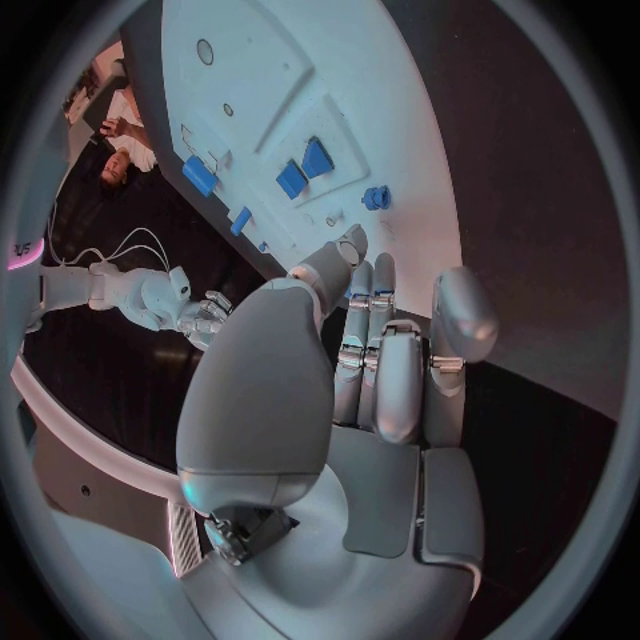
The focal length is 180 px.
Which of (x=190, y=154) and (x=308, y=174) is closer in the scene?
(x=308, y=174)

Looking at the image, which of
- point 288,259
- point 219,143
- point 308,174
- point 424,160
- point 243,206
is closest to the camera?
point 424,160

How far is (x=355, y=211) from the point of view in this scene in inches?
6.11

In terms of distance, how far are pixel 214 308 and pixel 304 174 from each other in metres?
0.296

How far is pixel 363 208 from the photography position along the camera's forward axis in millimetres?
147

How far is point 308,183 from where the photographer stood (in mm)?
147

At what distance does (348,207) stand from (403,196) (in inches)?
2.22

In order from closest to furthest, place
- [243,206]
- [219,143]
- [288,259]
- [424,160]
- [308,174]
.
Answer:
[424,160] < [308,174] < [219,143] < [243,206] < [288,259]

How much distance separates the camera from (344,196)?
0.147 meters

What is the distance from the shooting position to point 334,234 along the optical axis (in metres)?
0.205

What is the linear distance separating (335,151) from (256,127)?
0.082m

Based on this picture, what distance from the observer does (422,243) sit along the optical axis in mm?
136

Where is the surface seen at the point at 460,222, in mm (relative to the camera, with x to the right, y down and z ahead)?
(98, -55, 98)

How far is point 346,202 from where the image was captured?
0.499 feet

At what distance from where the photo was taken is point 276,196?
8.03 inches

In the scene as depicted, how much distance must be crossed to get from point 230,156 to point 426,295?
10.95 inches

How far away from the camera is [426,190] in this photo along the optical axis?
9.8cm

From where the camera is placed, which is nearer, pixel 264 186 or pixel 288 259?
pixel 264 186

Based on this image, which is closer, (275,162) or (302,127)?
(302,127)

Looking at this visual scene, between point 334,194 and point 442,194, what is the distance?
0.311 feet

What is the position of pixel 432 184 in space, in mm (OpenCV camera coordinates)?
(72, -71, 92)

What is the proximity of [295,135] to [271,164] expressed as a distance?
0.053m

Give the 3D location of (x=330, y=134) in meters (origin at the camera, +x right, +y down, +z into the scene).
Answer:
(0.005, -0.101, 0.097)
